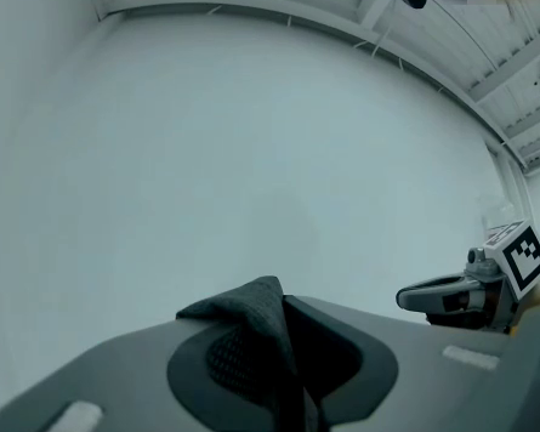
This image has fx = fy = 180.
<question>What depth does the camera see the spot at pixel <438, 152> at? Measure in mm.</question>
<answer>941 millimetres.</answer>
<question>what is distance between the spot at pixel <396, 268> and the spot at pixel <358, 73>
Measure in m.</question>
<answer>1.201 metres.</answer>
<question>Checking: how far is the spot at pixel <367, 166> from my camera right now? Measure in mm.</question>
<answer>728 millimetres.</answer>
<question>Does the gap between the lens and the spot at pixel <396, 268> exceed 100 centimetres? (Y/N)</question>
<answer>N.</answer>
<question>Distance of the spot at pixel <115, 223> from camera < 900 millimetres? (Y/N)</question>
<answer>Y.</answer>
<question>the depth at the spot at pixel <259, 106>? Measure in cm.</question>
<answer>69.2 centimetres.</answer>
